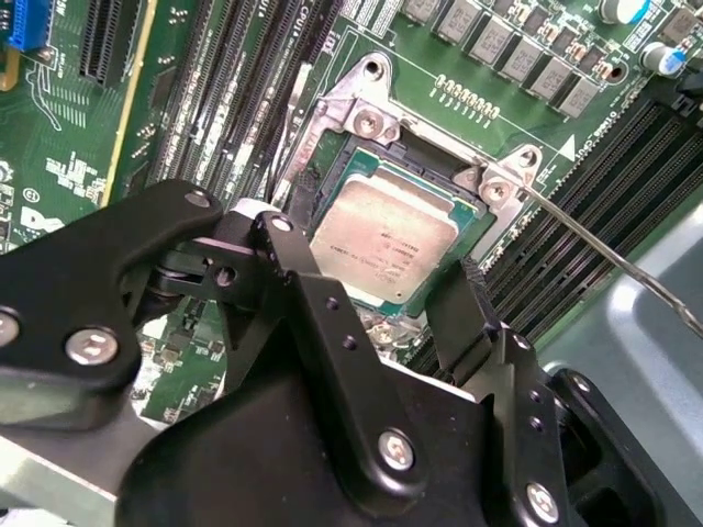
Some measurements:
Comparing the spot at pixel (529,438) and the spot at pixel (198,131), the more distant object is the spot at pixel (198,131).
Looking at the spot at pixel (621,488) and the spot at pixel (103,404), the camera sits closer to the spot at pixel (103,404).
The z-distance from the camera to the spot at pixel (692,305) is 0.142 m.
Given the spot at pixel (566,239) and the spot at pixel (110,354), the farther one from the lens is the spot at pixel (566,239).
